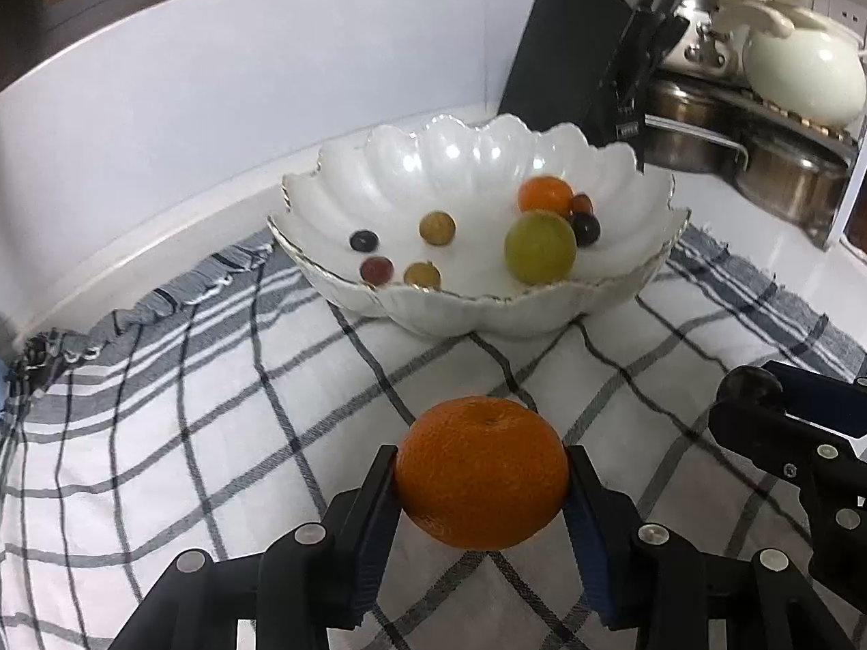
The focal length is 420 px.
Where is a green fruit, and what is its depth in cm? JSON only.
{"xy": [540, 243], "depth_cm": 25.5}
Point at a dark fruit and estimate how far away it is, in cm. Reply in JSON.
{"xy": [586, 228], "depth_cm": 30.0}
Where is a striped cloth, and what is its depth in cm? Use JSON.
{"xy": [214, 412], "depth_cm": 21.3}
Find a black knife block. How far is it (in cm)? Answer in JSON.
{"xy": [582, 55], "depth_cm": 30.4}
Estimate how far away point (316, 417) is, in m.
0.21
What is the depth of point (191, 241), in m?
0.30
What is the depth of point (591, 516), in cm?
8.6
